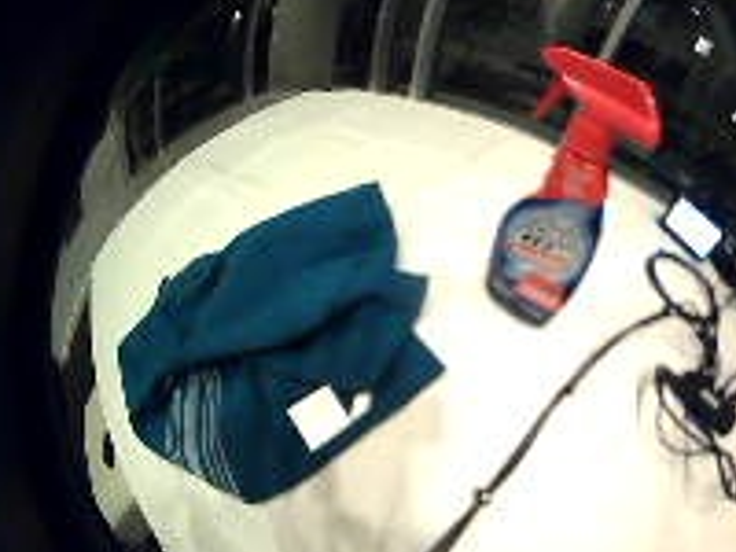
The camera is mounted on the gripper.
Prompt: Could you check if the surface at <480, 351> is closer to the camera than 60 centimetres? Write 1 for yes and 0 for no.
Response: 1

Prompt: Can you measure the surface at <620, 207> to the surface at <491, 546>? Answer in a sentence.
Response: The surface at <620, 207> and the surface at <491, 546> sit about 56.2 centimetres from each other.

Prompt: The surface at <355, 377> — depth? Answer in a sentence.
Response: The surface at <355, 377> appears at a camera distance of 26.2 centimetres.

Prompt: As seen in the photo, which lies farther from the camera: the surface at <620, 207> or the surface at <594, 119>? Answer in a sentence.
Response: Seen from the camera, of the surface at <620, 207> and the surface at <594, 119> the further one is the surface at <620, 207>.

